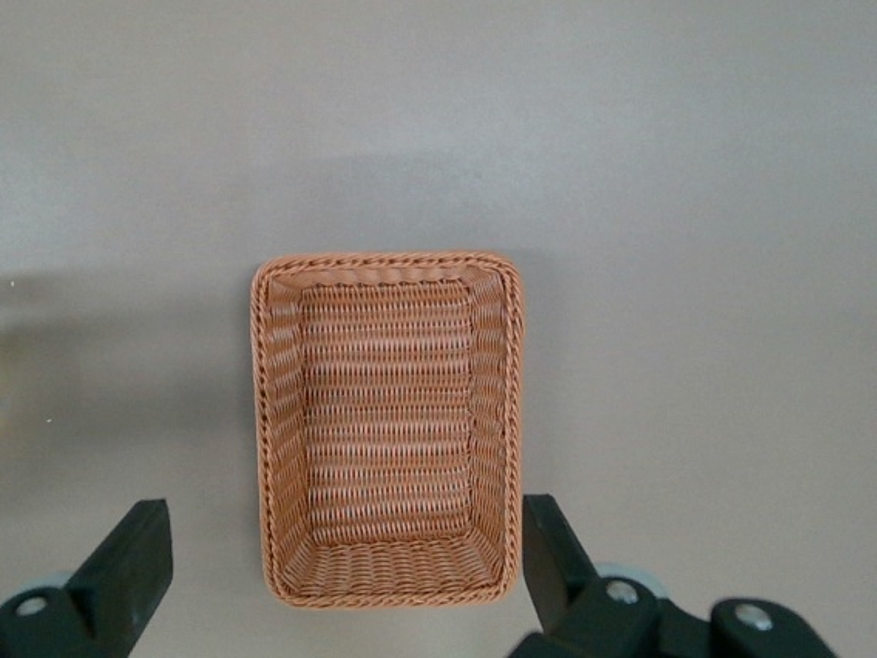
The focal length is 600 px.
how far till the fingertips are even with the basket seen at column 388, row 352
Options: 171.0 cm | 43.1 cm | 85.8 cm
43.1 cm
Could you work out how far sideways the hand needs to shift to line up with the basket seen at column 388, row 352 (centimetres)?
right by 1.7 cm
